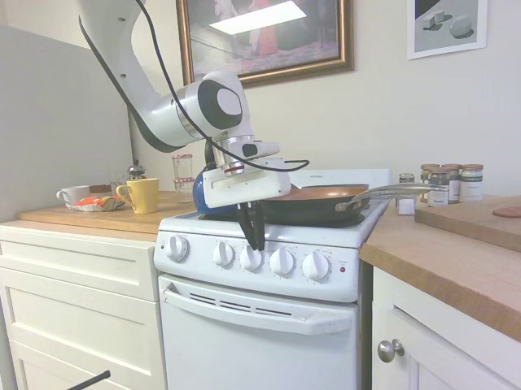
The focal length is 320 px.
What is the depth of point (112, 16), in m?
0.43
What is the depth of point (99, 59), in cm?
49.9
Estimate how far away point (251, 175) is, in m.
0.61
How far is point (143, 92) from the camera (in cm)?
54.9
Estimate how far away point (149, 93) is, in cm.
56.3
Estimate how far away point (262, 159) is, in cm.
57.9
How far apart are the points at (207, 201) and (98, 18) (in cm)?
37.0
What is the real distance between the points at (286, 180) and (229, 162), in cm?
11.4
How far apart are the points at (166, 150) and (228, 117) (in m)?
0.14
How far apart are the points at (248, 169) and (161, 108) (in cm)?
18.6
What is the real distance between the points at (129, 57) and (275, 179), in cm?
31.2
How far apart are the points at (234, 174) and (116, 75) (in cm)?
26.1
